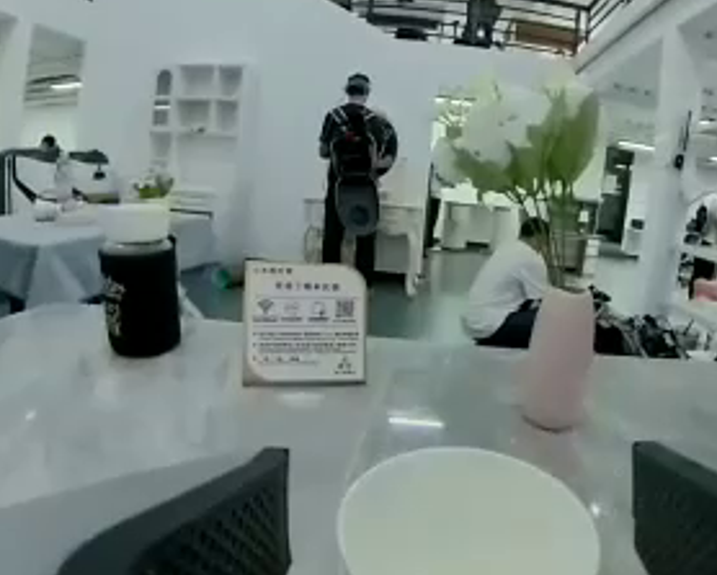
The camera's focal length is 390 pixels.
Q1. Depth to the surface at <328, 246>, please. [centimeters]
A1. I'd say 303.9 centimeters.

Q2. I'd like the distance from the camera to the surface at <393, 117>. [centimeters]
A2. Approximately 334.3 centimeters.

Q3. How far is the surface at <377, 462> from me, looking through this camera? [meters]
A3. About 0.279 meters from the camera.

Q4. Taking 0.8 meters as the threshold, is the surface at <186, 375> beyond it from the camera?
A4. no

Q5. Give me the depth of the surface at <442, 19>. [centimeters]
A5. Approximately 442.6 centimeters.

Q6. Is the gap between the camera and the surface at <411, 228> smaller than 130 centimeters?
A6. no

